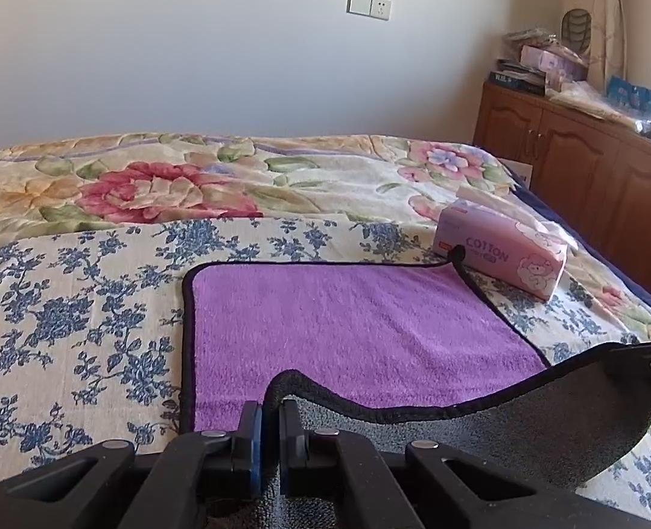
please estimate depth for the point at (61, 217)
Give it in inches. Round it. around 20 in
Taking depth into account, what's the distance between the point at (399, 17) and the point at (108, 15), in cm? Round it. around 106 cm
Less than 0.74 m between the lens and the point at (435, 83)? no
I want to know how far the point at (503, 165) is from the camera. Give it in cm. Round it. around 104 cm
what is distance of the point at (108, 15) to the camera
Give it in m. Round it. around 1.23 m
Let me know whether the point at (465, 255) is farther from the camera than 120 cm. no
